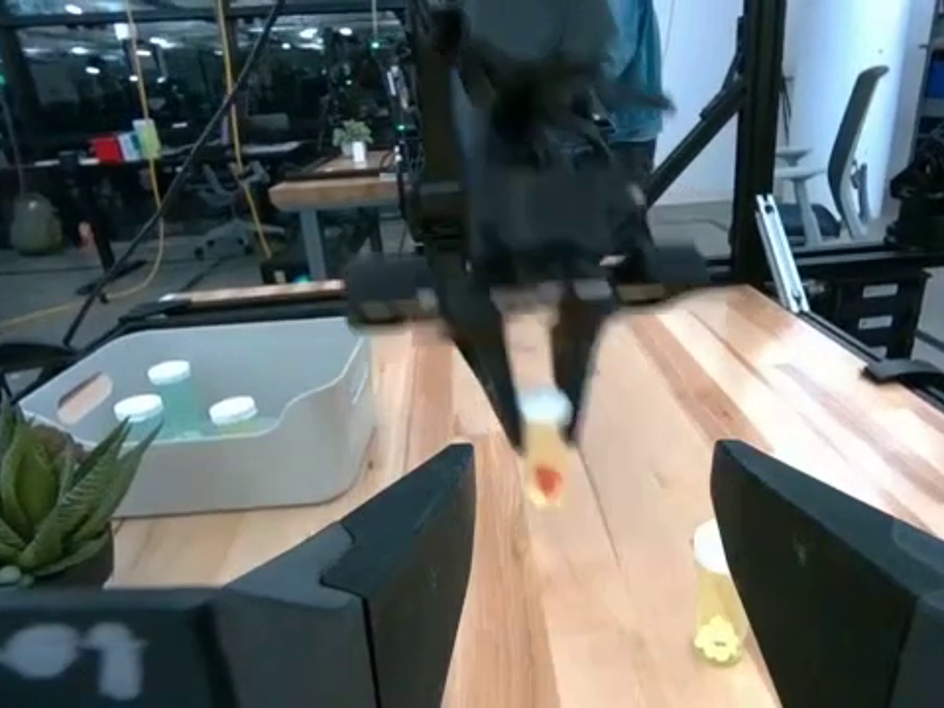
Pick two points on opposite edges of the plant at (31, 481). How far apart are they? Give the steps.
Actual span ≈ 6.8 cm
Edges: (29, 422), (36, 578)
Apparent span = sqrt((36 - 29)^2 + (578 - 422)^2) = 156 px
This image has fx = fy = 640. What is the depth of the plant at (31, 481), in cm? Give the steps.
Distance from the camera = focal length * actual span / apparent span = 640 * 6.8 / 156 = 27.9 cm
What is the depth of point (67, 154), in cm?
348.8
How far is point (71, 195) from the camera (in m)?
3.805
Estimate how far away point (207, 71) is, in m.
3.602
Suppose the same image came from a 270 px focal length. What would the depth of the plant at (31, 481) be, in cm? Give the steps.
Distance from the camera = focal length * actual span / apparent span = 270 * 6.8 / 156 = 11.8 cm
